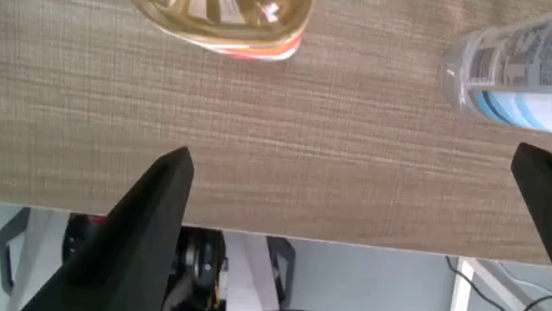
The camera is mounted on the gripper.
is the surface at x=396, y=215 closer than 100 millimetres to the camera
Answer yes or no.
no
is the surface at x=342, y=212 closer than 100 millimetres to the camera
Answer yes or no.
no
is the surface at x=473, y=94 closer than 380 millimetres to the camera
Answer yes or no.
yes
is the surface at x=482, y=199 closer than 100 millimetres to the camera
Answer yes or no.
no
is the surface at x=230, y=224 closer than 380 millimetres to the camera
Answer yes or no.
yes
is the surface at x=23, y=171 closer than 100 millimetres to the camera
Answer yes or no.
no
